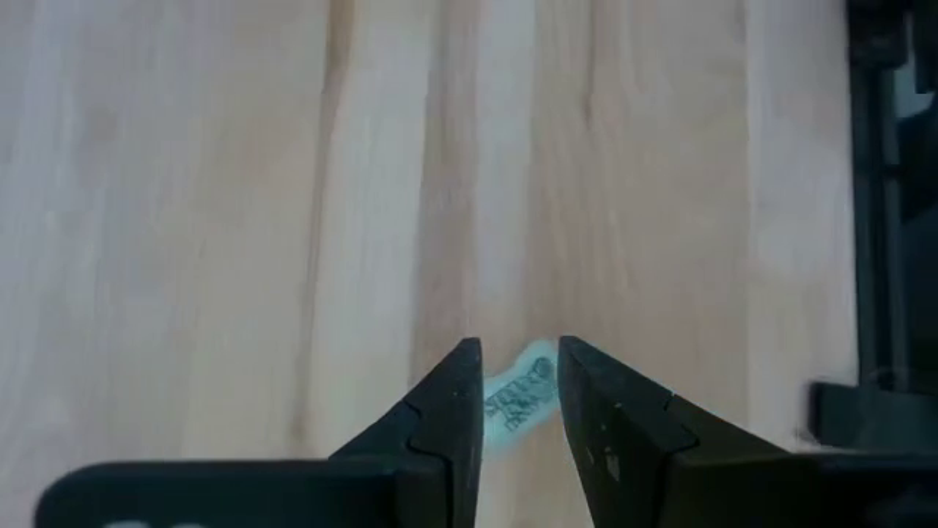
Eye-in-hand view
Depth aside, aligning with the sachet @ <523, 387> needs a move of 10 millimetres to the right and 52 millimetres down.
